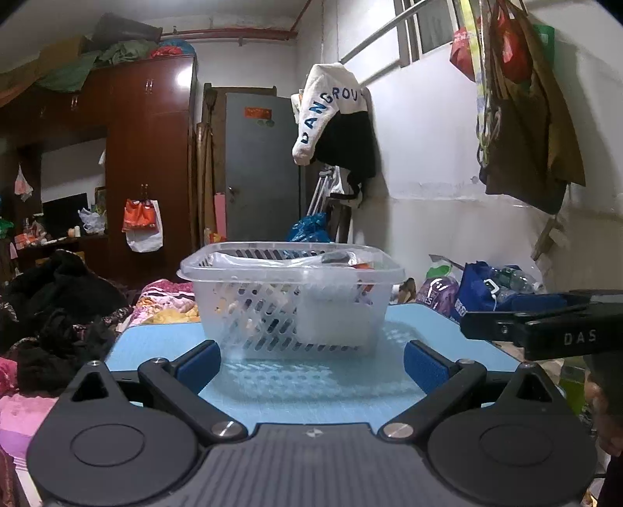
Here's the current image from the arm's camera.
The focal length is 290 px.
Prompt: Estimate the distance that separates the point at <173, 197> and the point at <94, 299>. (in m) Use a full sentence.
Response: The estimated distance from the point at <94, 299> to the point at <173, 197> is 1.39m.

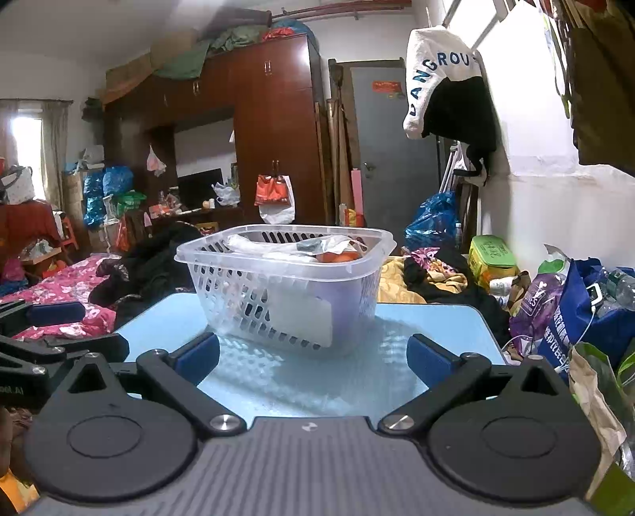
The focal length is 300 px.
Prompt: Estimate the distance that separates the point at <448, 176> and the point at <360, 81>. (in m) Use a full sentence.
Response: The estimated distance from the point at <360, 81> to the point at <448, 176> is 1.38m.

